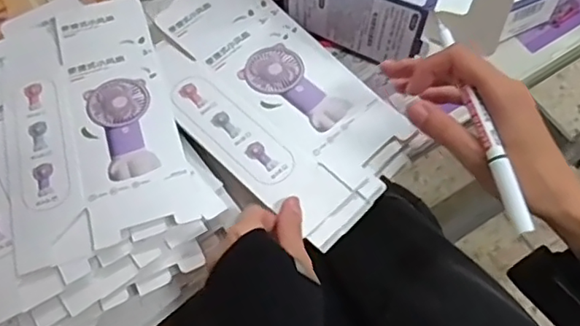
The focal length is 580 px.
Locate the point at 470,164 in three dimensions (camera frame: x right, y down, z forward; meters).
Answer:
(0.115, 0.001, 0.367)

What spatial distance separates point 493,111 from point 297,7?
0.238m

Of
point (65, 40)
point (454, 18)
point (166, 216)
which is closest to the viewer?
point (166, 216)

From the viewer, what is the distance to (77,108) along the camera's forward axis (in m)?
0.483

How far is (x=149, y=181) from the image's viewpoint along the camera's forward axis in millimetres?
444

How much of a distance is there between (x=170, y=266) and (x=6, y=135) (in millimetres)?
176

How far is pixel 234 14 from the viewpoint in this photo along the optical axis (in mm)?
537

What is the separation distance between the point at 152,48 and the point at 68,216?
0.567 ft

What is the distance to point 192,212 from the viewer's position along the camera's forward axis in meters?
0.433

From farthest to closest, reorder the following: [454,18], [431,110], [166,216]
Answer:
[454,18]
[166,216]
[431,110]

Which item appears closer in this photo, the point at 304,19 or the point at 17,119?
the point at 17,119

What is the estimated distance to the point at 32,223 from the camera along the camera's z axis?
42.7 cm

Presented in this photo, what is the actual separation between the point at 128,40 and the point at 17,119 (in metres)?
0.117

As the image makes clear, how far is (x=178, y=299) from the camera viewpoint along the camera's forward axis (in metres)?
0.453

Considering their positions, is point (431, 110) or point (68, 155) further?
point (68, 155)

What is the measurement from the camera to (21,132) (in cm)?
47.4

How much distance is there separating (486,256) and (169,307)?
2.811 ft

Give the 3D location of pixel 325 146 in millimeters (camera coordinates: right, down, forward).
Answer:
(28, -13, 459)

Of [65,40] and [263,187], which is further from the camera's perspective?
[65,40]

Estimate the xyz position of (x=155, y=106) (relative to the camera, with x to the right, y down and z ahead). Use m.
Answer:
(-0.112, -0.047, 0.486)

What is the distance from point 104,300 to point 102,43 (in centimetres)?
23.5

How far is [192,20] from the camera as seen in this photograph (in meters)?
0.537

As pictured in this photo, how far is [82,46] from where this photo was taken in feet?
1.717
